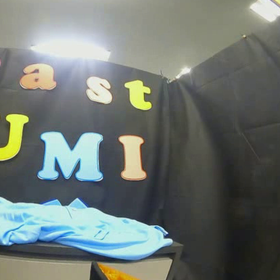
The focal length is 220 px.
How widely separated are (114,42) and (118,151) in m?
2.353

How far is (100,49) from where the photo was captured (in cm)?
307.8

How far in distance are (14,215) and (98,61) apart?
1.442 m

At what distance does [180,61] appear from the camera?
11.221 ft

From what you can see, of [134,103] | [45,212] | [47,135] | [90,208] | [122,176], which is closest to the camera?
[45,212]

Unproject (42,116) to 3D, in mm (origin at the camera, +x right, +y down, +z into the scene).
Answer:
(-537, -165, 1164)

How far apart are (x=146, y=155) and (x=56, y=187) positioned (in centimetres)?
58.8

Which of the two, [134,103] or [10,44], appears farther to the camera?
[10,44]

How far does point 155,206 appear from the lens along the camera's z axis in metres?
1.309

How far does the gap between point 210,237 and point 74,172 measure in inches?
33.04

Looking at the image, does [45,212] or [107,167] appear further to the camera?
[107,167]

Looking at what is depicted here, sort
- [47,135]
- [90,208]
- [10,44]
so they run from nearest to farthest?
[90,208] → [47,135] → [10,44]

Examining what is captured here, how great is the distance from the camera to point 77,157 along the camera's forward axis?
3.850ft

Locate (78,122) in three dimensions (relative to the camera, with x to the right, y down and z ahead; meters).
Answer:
(-0.345, -0.117, 1.244)

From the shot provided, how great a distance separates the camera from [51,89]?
124.6cm

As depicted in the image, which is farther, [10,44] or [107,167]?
[10,44]

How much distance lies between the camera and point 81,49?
2.932 m

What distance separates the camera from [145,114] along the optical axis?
148.8cm

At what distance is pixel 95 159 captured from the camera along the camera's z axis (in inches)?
47.98

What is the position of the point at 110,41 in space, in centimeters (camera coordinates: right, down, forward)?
(-25.8, -162.6, 292.2)

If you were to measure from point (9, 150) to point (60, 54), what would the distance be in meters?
0.861

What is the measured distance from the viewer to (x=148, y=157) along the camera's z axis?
1.379 meters

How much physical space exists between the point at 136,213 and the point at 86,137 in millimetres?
582
